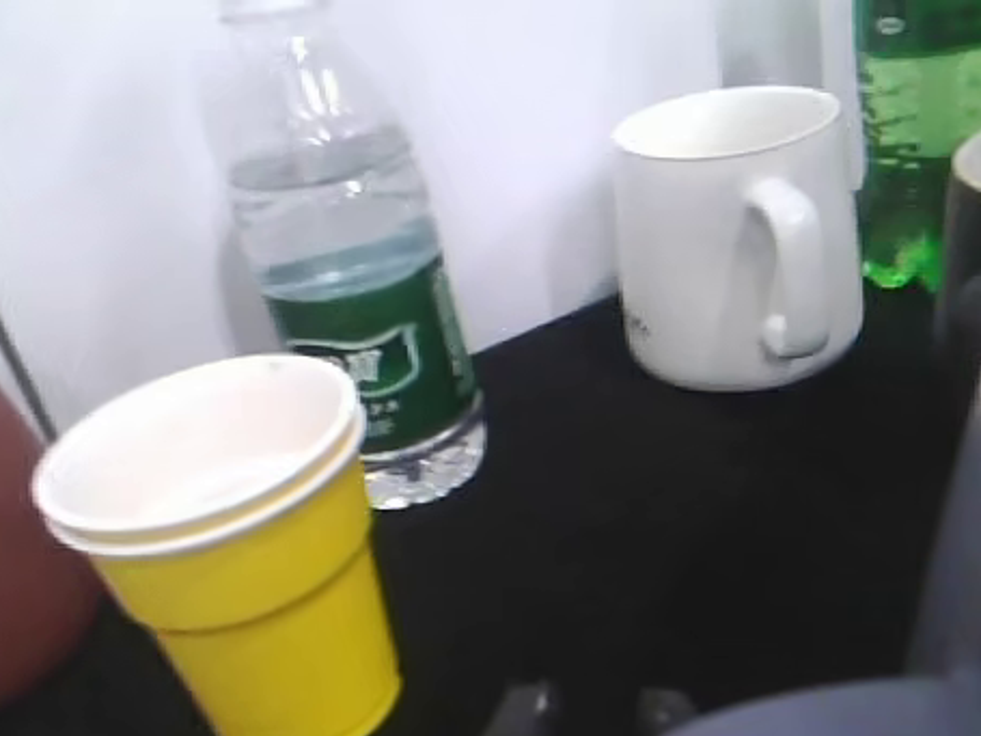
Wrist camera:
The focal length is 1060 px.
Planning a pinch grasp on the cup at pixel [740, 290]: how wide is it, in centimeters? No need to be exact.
8
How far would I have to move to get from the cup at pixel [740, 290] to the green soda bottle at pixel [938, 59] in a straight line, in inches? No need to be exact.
5
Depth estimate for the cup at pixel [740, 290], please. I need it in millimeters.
365
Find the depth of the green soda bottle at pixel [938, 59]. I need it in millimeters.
390
